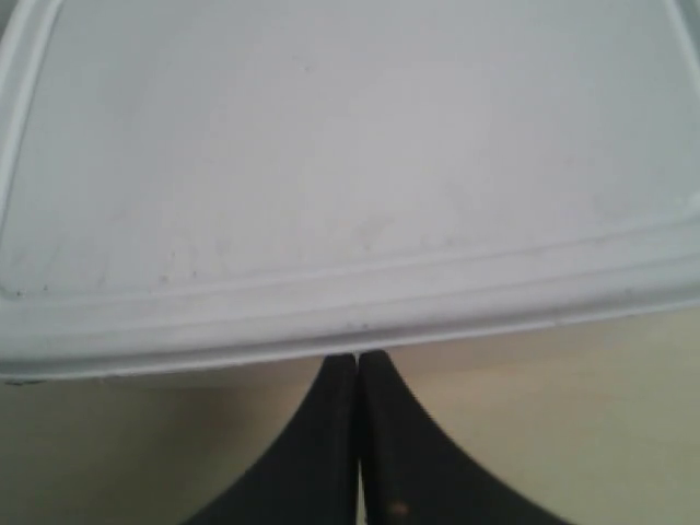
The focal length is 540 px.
Input: From the viewpoint of this shot, is the spot at (673, 435) under 20 centimetres away? Reply YES or NO.
Output: YES
Input: Would you say the spot at (165, 436) is behind the spot at (434, 466), depth-wise, from the camera's view? Reply YES or NO.
Output: YES
Input: between the spot at (16, 394) and the spot at (537, 394) which is further from camera
Output: the spot at (16, 394)
Input: How far off is the spot at (547, 447) from whoever took this picture?
Output: approximately 15.0 centimetres
Input: Can you tell how far the spot at (88, 465) is from the camera?
Output: approximately 17.8 centimetres
Input: Please compute the straight-line distance between the spot at (165, 436) and the spot at (434, 466).
Output: approximately 12.9 centimetres
